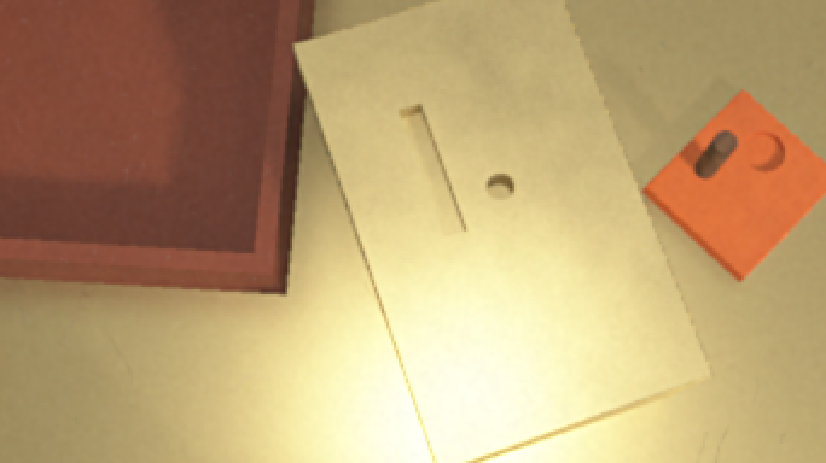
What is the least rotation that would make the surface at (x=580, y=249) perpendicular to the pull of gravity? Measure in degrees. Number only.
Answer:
0
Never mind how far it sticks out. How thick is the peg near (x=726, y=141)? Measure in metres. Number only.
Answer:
0.009
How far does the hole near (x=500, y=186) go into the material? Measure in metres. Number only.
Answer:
0.013
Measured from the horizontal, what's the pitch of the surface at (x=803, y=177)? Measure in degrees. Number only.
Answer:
0
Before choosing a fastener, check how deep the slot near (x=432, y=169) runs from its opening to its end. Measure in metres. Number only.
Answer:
0.008
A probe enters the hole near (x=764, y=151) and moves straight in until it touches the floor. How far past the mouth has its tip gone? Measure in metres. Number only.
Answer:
0.004
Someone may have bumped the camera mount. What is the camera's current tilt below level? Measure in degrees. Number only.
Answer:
74
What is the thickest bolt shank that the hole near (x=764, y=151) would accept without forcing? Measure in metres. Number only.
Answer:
0.018
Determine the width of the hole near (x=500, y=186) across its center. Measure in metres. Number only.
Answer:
0.010
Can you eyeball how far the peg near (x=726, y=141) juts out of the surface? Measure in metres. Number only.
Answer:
0.032
